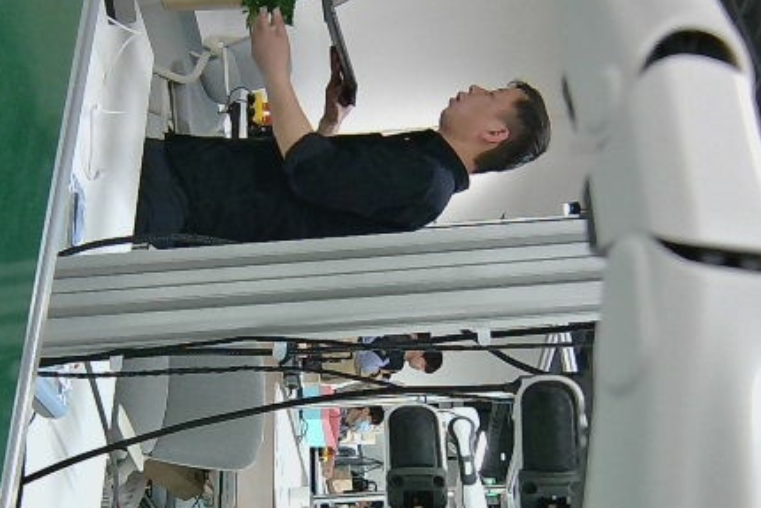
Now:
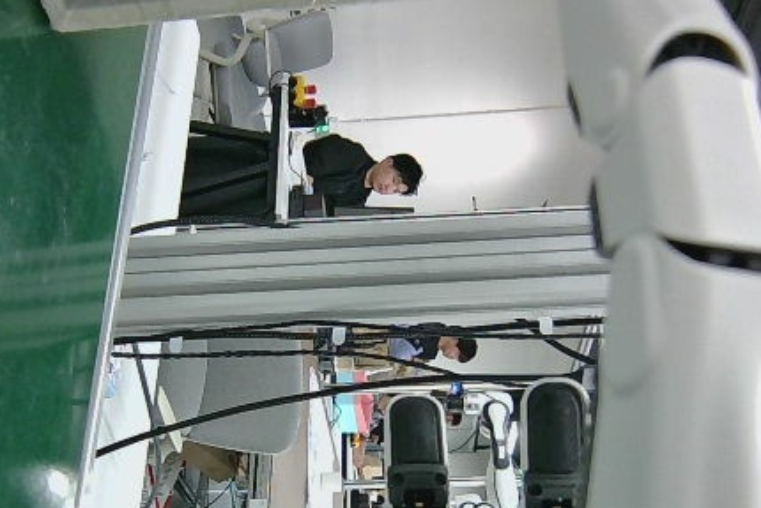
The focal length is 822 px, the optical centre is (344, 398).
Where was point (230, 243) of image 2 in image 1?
[173, 259]
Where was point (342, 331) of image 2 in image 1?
[287, 345]
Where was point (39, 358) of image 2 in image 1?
out of view
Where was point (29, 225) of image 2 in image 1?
out of view
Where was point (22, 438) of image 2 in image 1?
out of view
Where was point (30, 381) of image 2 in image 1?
out of view
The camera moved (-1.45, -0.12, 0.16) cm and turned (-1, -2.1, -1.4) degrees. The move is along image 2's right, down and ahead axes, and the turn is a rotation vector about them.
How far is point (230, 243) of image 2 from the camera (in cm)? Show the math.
Same point in image 1: (173, 259)
Lens distortion: small
Without the rotation = (173, 259) rotated by (1, 2.1, 1.4) degrees = (207, 241)
Disparity in x = 207 - 230 = -23 px
Pixels from centre = 207 - 344 = -137 px
Depth = (focal length * move right - pixels from centre * move ahead) / disparity = (822 * (-1.45) - (-137) * 0.16) / (-23) = (-1191.9 - (-21.92)) / (-23) = -1169.98 / (-23) = 50.9 cm
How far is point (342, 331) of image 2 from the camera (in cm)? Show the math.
Same point in image 1: (287, 345)
Lens distortion: small
Without the rotation = (287, 345) rotated by (1, 2.1, 1.4) degrees = (319, 330)
Disparity in x = 319 - 342 = -23 px
Pixels from centre = 319 - 344 = -25 px
Depth = (focal length * move right - pixels from centre * move ahead) / disparity = (822 * (-1.45) - (-25) * 0.16) / (-23) = (-1191.9 - (-4)) / (-23) = -1187.9 / (-23) = 51.6 cm
